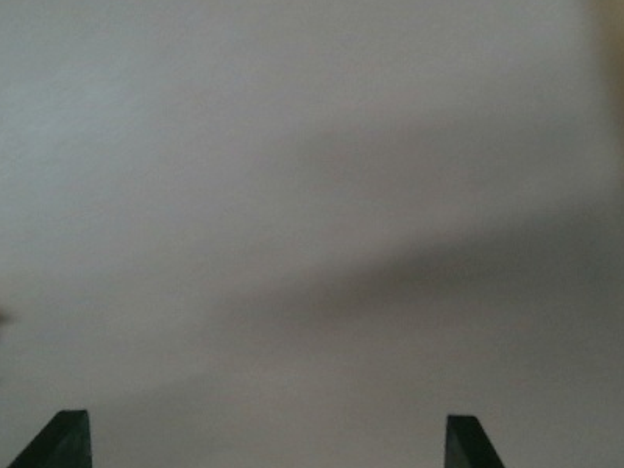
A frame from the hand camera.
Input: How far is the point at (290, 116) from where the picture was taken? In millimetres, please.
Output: 285
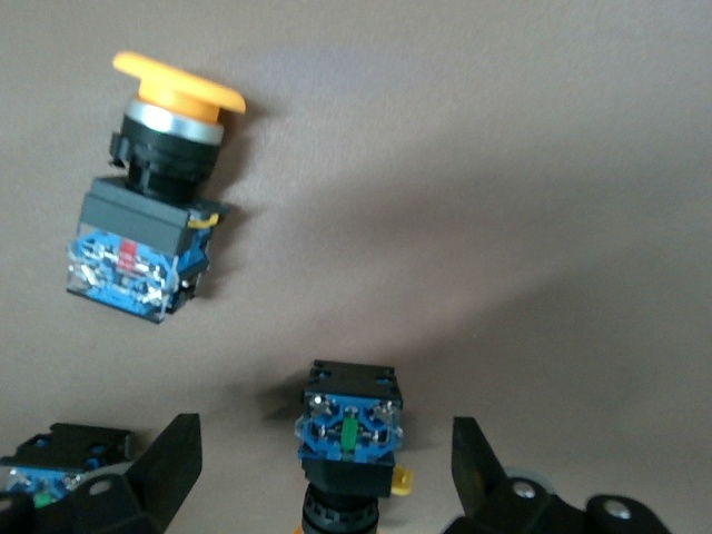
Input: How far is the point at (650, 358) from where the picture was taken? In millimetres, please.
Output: 166
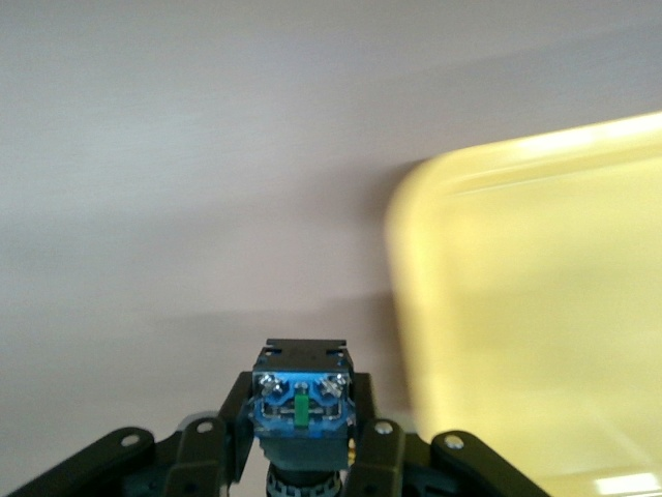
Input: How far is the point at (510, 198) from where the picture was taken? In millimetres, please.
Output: 220
